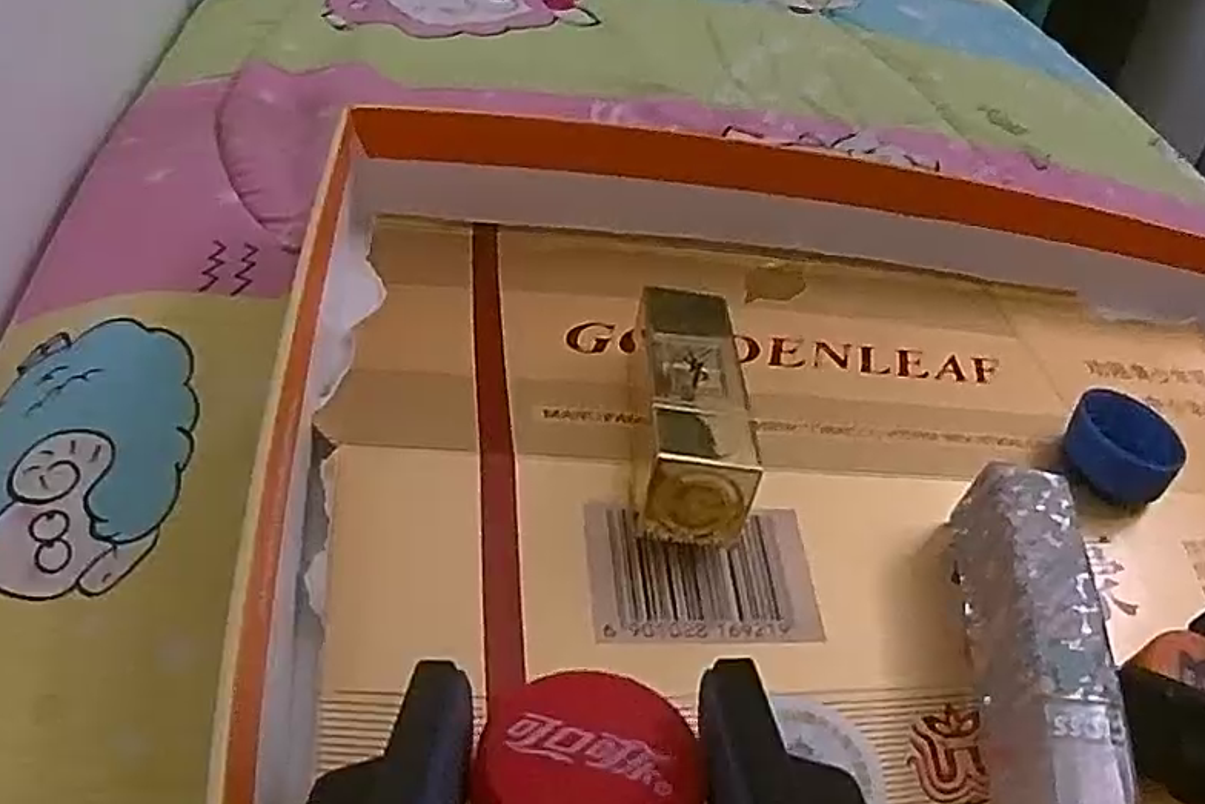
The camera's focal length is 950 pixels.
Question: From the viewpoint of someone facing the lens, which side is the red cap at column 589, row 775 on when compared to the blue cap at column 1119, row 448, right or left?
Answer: right

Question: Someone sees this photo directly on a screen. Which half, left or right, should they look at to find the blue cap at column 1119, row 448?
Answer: right

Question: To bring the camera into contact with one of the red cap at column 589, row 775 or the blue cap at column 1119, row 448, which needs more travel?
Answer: the blue cap

